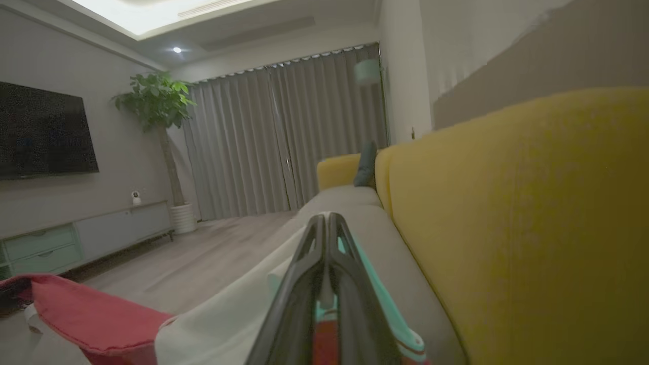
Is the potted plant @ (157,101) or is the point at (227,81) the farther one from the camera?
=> the point at (227,81)
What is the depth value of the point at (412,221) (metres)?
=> 0.797 metres
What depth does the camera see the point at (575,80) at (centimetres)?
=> 50.7 centimetres
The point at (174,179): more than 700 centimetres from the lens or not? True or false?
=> false
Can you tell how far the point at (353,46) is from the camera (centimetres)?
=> 331.7 centimetres
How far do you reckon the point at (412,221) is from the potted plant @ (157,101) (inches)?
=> 128.7 inches
